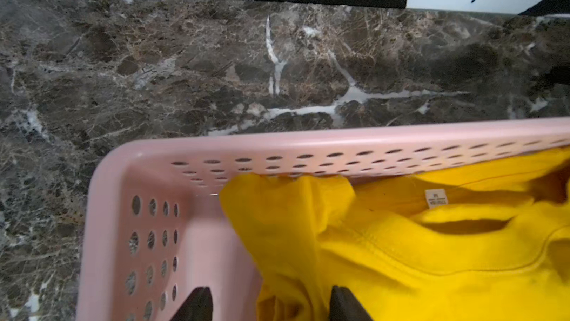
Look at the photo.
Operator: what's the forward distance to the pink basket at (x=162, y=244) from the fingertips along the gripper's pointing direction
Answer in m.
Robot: 0.030 m.
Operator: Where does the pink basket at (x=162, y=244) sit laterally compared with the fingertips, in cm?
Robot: 5.7 cm to the left.
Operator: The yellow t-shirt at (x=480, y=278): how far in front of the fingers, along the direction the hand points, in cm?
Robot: 3.1 cm.
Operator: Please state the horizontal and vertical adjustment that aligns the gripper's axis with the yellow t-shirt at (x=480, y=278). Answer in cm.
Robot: 12.1 cm to the right, 2.9 cm down.
